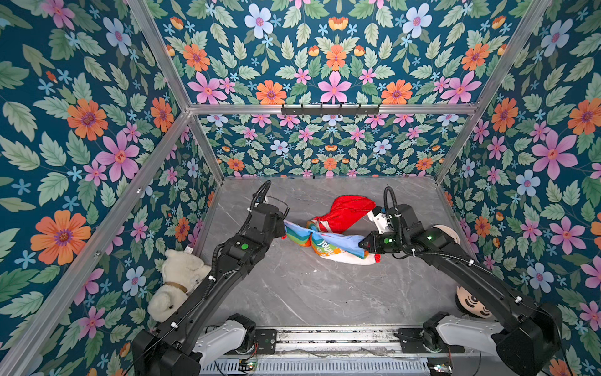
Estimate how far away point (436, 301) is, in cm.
83.6
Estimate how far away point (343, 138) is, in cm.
108.8
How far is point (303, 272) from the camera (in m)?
0.908
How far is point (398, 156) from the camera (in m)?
1.167
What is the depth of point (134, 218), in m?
0.713
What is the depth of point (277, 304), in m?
0.834
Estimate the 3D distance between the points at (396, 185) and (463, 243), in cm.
40.5
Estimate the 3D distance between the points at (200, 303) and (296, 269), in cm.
50.9
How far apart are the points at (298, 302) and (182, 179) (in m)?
0.686
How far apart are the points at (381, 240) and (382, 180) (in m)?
0.617
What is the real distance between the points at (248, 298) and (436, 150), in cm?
107.8
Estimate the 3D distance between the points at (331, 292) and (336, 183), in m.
0.558
